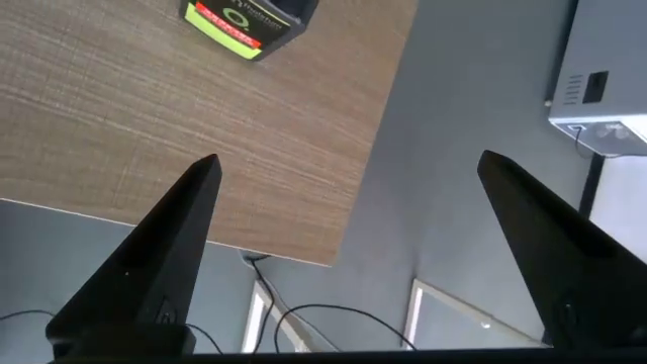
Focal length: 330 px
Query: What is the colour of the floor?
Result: Grey
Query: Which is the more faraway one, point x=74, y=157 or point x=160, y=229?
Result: Point x=74, y=157.
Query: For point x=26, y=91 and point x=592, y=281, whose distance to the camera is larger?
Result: Point x=26, y=91.
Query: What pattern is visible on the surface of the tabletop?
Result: The tabletop displays a streaked, wood-grain pattern.
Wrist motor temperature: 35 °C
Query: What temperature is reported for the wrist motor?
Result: The wrist motor temperature is reported as 35 °C.
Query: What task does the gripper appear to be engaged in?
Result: Approaching a labelled item on a table
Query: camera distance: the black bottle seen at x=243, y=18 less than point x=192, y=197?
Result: No.
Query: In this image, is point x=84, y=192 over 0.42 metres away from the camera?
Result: No.
